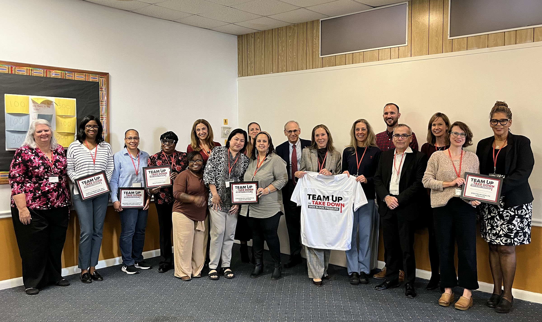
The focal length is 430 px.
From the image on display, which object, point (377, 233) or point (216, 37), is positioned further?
point (216, 37)

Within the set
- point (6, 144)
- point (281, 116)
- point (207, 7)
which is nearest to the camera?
point (6, 144)

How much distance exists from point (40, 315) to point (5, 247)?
3.57ft

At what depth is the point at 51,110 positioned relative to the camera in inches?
180

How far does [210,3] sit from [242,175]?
2.04 meters

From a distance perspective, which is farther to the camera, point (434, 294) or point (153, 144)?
point (153, 144)

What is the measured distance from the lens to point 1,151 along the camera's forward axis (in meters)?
4.29

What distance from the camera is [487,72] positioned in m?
4.29

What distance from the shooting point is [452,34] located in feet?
14.8

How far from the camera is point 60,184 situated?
4215 mm

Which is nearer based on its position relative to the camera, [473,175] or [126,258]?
[473,175]

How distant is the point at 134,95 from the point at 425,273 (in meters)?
4.01

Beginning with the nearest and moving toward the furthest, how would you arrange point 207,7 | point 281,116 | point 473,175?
point 473,175, point 207,7, point 281,116

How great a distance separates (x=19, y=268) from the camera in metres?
4.37

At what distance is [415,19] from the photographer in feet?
15.6

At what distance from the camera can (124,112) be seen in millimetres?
5238

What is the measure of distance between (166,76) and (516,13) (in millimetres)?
4084

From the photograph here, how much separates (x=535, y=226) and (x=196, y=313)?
3203 mm

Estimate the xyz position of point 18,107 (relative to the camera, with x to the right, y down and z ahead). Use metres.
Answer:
(-2.58, -0.55, 4.36)

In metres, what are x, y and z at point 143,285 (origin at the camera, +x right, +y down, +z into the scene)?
(-1.30, 1.27, 4.37)

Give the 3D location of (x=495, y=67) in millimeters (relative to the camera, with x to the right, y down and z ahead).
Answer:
(2223, -922, 4230)

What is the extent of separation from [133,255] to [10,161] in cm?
163

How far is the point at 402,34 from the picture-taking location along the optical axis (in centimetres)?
488
